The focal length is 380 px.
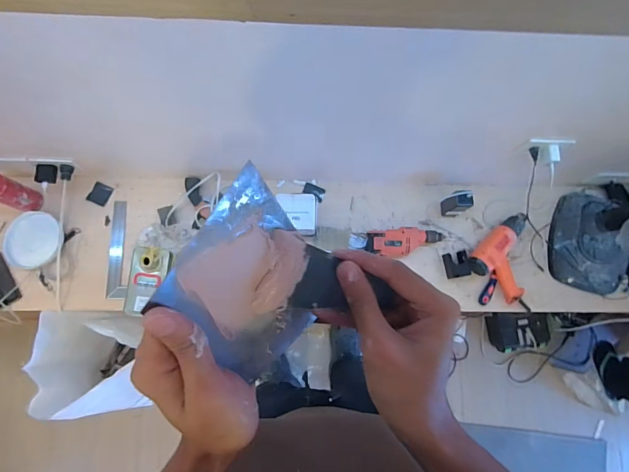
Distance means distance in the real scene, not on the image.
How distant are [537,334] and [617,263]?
84.5 centimetres

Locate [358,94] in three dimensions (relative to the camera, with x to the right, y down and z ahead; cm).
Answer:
(13.3, -42.4, 114.6)

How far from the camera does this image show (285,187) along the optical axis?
48.99 inches

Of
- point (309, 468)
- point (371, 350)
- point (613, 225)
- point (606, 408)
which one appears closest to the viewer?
point (371, 350)

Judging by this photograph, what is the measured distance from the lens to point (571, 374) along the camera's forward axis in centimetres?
186.3

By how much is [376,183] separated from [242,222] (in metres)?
1.045

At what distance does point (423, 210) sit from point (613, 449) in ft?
5.803

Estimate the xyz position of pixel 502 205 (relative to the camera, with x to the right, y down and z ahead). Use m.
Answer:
(0.608, -0.099, 1.231)

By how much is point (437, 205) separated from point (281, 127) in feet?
1.837

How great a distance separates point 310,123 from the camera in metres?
1.180

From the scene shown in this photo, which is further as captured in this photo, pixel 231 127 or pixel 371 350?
pixel 231 127

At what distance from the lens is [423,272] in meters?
1.200

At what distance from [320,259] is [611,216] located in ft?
4.312

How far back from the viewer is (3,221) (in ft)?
3.819

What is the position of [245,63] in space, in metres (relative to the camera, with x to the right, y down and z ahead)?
(-0.201, -0.504, 1.112)

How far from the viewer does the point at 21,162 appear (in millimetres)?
1085

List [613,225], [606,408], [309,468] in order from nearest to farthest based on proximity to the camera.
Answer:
[309,468] → [613,225] → [606,408]

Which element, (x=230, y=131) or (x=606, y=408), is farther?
(x=606, y=408)

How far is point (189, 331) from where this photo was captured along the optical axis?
0.682 ft

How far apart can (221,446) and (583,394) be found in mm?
2219

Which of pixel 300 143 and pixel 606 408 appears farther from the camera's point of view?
pixel 606 408

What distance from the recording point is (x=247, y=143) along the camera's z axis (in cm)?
119.5

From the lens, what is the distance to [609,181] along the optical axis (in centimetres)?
121.1
